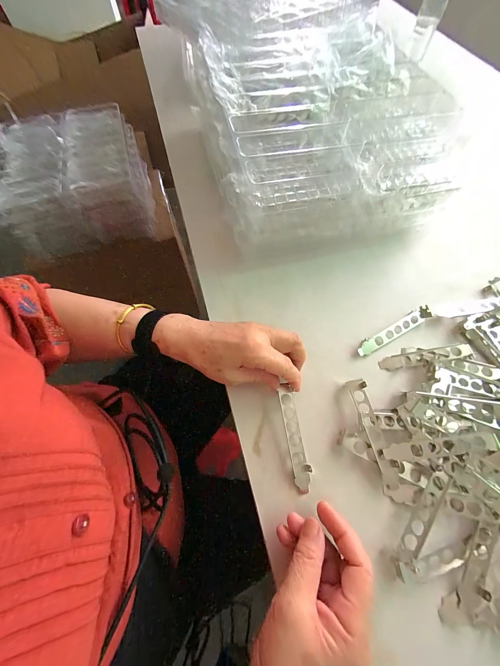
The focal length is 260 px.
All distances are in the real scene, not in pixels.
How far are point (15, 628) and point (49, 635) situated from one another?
0.069 feet

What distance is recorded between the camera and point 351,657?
7.07 inches

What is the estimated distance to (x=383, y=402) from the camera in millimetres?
323

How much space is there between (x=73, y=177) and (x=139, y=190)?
0.480 feet

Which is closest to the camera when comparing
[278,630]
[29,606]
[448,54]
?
[29,606]

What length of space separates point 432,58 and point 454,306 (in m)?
0.85

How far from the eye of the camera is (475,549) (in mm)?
256

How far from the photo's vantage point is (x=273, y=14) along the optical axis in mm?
532

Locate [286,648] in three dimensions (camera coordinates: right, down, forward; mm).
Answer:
(25, 217, 178)

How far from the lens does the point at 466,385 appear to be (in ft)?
1.06

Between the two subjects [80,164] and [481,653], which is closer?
[481,653]

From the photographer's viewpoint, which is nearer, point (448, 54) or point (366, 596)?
point (366, 596)

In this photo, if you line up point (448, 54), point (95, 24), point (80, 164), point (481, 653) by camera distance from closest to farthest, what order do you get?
point (481, 653) → point (80, 164) → point (448, 54) → point (95, 24)

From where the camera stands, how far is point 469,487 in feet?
0.89

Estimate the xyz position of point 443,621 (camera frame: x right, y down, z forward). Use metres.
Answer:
(0.176, 0.263, 0.235)

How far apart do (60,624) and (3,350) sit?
195 mm

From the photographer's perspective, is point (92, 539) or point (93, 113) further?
point (93, 113)

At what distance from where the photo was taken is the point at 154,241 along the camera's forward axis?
0.75 meters

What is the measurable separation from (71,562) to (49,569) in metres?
0.01

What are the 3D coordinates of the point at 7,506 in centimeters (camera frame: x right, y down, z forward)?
(-14.9, 10.7, 15.9)

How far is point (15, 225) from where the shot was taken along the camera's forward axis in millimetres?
618

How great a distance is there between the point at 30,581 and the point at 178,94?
2.614ft

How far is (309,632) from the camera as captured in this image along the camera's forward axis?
0.609 ft
